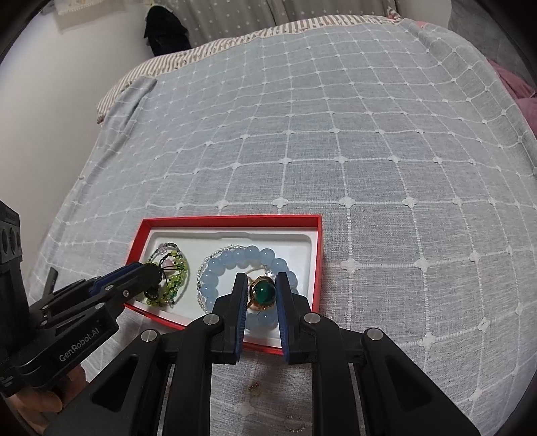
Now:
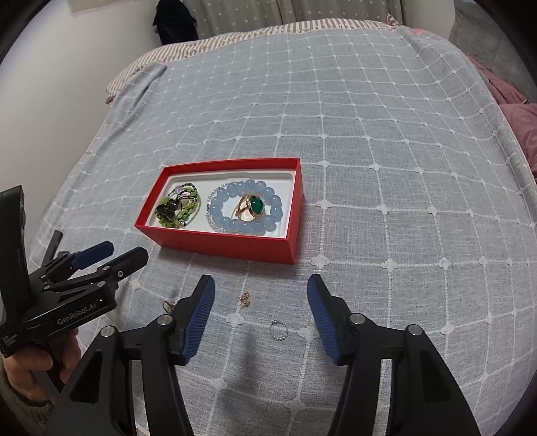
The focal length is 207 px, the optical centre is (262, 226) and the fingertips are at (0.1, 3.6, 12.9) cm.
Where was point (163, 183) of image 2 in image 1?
[145, 237]
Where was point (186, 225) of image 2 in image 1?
[175, 303]
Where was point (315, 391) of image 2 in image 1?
out of view
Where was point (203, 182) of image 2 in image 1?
[191, 241]
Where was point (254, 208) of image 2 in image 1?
[260, 296]
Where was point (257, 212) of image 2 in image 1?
[265, 302]
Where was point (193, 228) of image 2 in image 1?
[182, 310]
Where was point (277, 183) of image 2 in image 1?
[290, 249]
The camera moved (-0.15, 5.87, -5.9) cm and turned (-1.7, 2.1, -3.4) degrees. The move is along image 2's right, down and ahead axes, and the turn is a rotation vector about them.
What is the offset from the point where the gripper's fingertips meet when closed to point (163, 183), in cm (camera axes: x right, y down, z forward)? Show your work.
In image 1: (145, 237)
Lens distortion: too large to triangulate
Depth by eye ~ 25.0 cm
Right of the camera ~ -13.3 cm
Down from the camera ~ -5.8 cm
From the fingertips = (right, down, depth) - fingertips = (-13.3, -5.8, 25.0) - (0.1, 3.6, 12.9) = (-13.4, -9.4, 12.1) cm
Between the fingers? no
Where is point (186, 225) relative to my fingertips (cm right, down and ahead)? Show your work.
In image 1: (175, 303)
Lens distortion: too large to triangulate
Depth by eye ~ 21.8 cm
Right of the camera ~ -8.4 cm
Down from the camera ~ -0.1 cm
From the fingertips = (right, down, depth) - fingertips = (-8.4, -0.1, 21.8) - (0.1, 3.6, 12.9) = (-8.5, -3.7, 8.9) cm
Between the fingers? no
